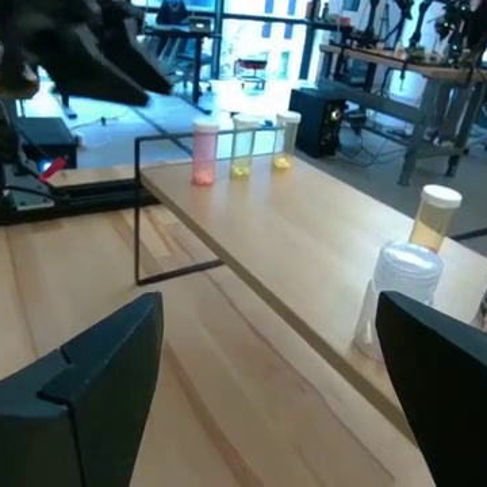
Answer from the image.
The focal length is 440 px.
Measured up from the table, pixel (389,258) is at 20.0 centimeters.
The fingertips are 24.6 centimeters off the table.
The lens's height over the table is 31.5 centimeters.
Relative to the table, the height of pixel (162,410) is 0.0 centimeters.
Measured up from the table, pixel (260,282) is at 14.2 centimeters.
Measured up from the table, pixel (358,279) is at 14.3 centimeters.
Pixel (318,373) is 0.0 centimeters above the table.
